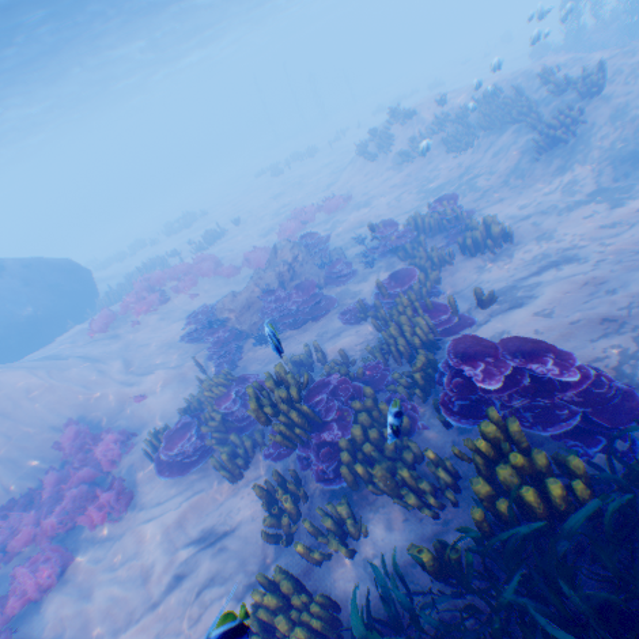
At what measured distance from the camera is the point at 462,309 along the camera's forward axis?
990 cm

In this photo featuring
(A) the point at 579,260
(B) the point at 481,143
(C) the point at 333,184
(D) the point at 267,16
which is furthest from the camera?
(D) the point at 267,16

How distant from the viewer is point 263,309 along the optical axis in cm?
1355

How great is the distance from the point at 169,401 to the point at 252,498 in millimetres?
5878

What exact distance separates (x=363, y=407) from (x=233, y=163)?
6577cm

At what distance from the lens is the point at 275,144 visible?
2460 inches

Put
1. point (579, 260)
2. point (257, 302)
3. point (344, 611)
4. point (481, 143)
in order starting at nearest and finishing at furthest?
point (344, 611) < point (579, 260) < point (257, 302) < point (481, 143)

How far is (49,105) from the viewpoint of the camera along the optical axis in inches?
1446

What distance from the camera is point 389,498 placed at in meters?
6.19

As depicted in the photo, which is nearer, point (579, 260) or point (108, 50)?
point (579, 260)

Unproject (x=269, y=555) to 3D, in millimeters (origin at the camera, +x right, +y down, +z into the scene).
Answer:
(-804, 3815, 6695)

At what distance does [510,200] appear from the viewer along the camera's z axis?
14.5m

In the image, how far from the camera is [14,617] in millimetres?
8078

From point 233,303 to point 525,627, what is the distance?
11788 millimetres

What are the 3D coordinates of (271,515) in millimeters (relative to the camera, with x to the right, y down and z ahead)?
(-805, 3268, 6932)

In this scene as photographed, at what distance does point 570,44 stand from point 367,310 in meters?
24.4

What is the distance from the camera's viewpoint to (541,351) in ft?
18.0

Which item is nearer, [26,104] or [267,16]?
[26,104]

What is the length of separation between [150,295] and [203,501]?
11.9 m

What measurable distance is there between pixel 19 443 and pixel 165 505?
19.4 ft

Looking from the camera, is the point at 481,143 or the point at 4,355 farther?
the point at 4,355

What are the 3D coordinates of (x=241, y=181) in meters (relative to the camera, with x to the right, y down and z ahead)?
(-8.28, -14.24, 46.57)

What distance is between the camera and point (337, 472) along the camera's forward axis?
7083 millimetres
